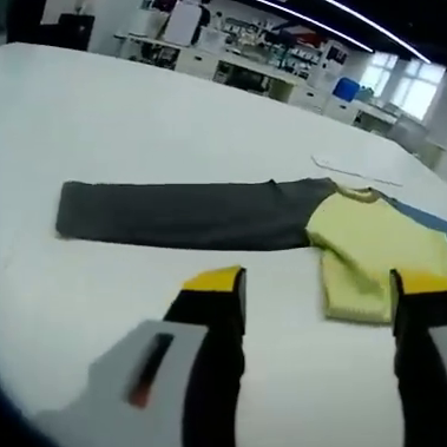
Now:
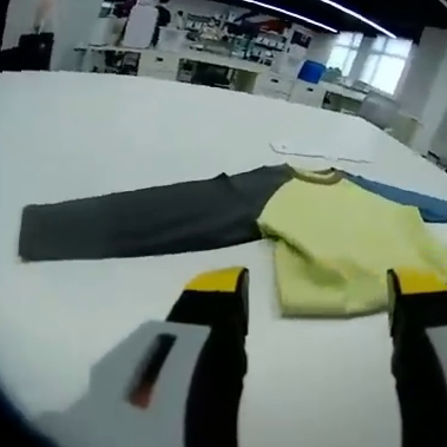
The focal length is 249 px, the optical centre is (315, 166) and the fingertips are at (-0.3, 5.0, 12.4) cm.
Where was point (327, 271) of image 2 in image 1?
[369, 281]
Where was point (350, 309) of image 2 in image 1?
[387, 317]
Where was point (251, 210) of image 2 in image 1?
[300, 218]
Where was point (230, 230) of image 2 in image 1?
[280, 235]
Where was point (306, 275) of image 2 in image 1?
[350, 283]
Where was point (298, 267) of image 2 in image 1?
[344, 275]
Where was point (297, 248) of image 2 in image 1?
[344, 258]
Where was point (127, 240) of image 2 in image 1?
[171, 231]
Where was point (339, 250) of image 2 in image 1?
[378, 264]
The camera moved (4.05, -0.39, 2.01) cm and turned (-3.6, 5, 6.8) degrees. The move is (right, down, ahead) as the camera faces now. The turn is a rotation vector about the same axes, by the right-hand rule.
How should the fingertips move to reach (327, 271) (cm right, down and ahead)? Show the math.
In image 1: (369, 281)
Lens distortion: too large to triangulate
Estimated depth ~ 25.2 cm
Right of the camera ~ 1.3 cm
Down from the camera ~ 11.4 cm
From the fingertips = (right, down, depth) - fingertips = (1.3, 11.4, 25.2) - (-0.3, 5.0, 12.4) = (1.6, 6.4, 12.8) cm
Would the fingertips close on that exact spot? no
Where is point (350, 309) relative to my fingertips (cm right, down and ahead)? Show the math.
In image 1: (387, 317)
Lens distortion: too large to triangulate
Estimated depth ~ 22.4 cm
Right of the camera ~ 3.6 cm
Down from the camera ~ 14.8 cm
From the fingertips = (right, down, depth) - fingertips = (3.6, 14.8, 22.4) - (-0.3, 5.0, 12.4) = (3.9, 9.8, 10.0) cm
Would the fingertips close on that exact spot? no
